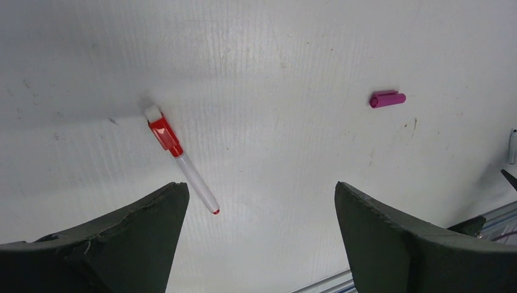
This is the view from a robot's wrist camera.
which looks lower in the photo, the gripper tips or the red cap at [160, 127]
In the photo, the gripper tips appear lower than the red cap at [160, 127].
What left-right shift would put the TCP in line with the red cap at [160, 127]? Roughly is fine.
Maybe 0.07 m to the left.
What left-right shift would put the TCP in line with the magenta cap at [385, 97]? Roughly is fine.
Maybe 0.13 m to the right.
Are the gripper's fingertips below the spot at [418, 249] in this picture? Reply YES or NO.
NO.
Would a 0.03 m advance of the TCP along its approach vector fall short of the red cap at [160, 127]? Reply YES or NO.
YES.
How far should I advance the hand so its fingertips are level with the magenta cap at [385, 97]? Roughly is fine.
0.13 m more.
